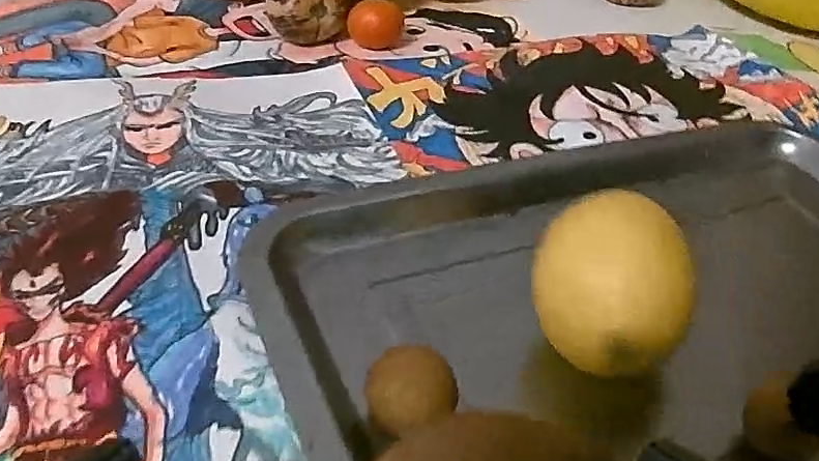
In image pixel coordinates, with x growing rightward, does the yellow lemon have a smaller x value than the small brown fruit at x=411, y=387?
No
Would cropping away the left half of the photo leave the yellow lemon in it?
Yes
Hit the cartoon-printed cloth at x=135, y=204 sideways toward the nearest side edge of the frame. Which way is that, right or left?
Left
